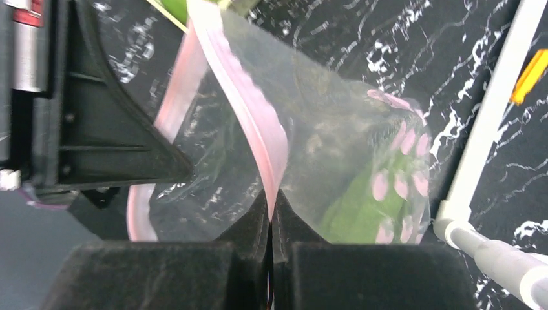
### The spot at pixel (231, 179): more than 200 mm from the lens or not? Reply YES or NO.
YES.

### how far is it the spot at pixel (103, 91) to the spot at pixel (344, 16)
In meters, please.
0.344 m.

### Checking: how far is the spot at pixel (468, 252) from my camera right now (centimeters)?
27.9 cm.

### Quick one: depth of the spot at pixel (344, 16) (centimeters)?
39.0 cm.

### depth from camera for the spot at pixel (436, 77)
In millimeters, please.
370 mm.

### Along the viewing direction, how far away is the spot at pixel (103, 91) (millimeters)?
155 mm.

